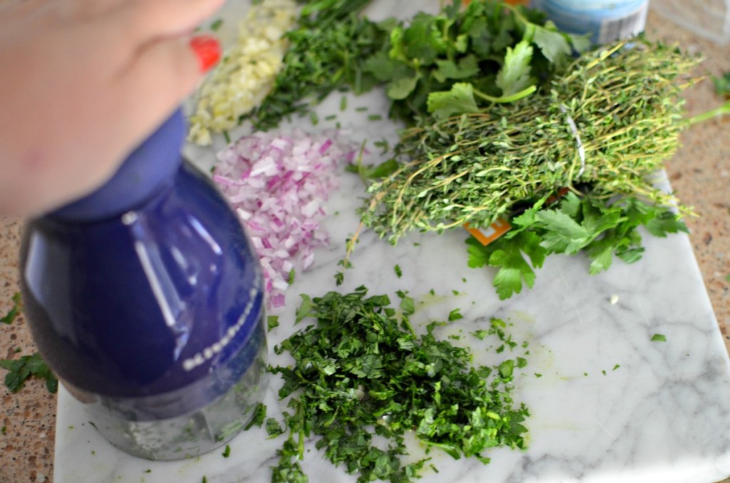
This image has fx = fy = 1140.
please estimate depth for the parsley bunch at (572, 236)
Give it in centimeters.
The parsley bunch at (572, 236) is at a depth of 54.2 cm.
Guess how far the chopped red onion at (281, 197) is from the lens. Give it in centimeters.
The chopped red onion at (281, 197) appears at a camera distance of 56.8 cm.
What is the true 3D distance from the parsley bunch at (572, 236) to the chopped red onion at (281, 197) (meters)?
Measured point to point, the parsley bunch at (572, 236) and the chopped red onion at (281, 197) are 0.144 m apart.
